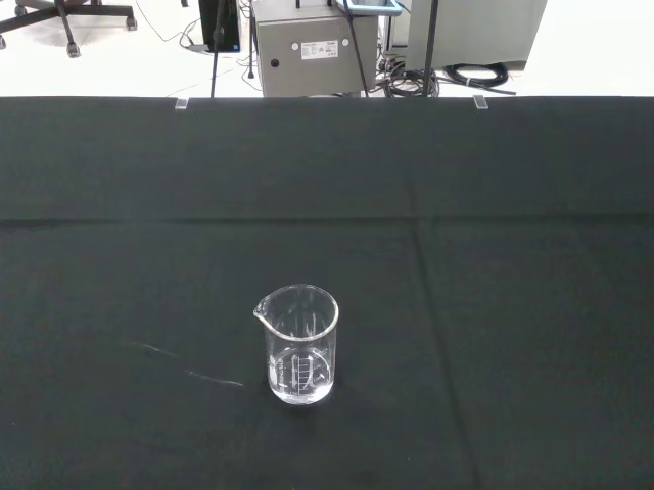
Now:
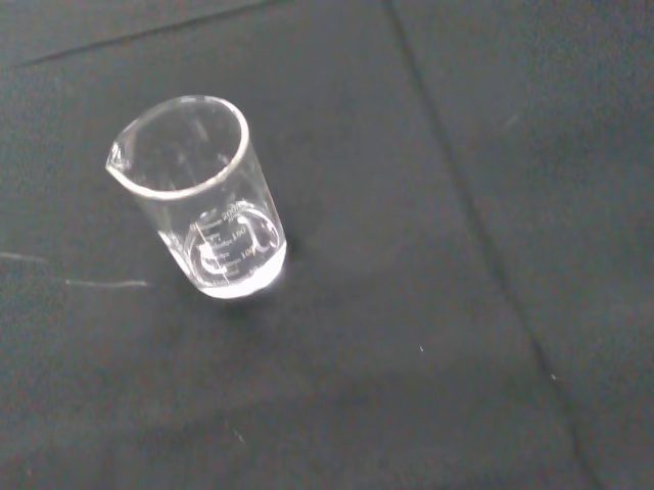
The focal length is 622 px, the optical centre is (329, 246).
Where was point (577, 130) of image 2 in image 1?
[520, 348]
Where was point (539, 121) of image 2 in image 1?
[498, 337]
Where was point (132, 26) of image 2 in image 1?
[247, 211]
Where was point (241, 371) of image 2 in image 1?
[297, 450]
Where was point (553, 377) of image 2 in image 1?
out of view
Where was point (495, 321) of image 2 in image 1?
[453, 452]
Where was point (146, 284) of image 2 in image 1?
[242, 385]
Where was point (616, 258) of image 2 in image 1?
[529, 431]
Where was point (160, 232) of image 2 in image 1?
[271, 355]
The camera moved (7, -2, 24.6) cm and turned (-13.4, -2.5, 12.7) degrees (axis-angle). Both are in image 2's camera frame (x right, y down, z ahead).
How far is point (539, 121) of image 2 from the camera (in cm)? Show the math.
Same point in image 1: (498, 337)
Lens distortion: small
With the camera's turn undone = (498, 337) rotated by (13.4, 2.5, -12.7) degrees = (527, 149)
Shift in y = 149 - 121 = 28 px
Pixels from centre = 149 - 246 = -97 px
Depth = (focal length × move down - pixels from centre × move ahead) / shift = (622 × (-2) - (-97) × 24.6) / 28 = (-1244 - (-2386.2)) / 28 = 1142.2 / 28 = 40.8 cm
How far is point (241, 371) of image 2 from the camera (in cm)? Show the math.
Same point in image 1: (297, 450)
Lens distortion: small
With the camera's turn undone = (297, 450) rotated by (13.4, 2.5, -12.7) degrees = (353, 298)
Shift in x = 353 - 241 = 112 px
Pixels from centre = 353 - 329 = 24 px
Depth = (focal length × move right - pixels from centre × move ahead) / shift = (622 × 7 - 24 × 24.6) / 112 = (4354 - 590.4) / 112 = 3763.6 / 112 = 33.6 cm
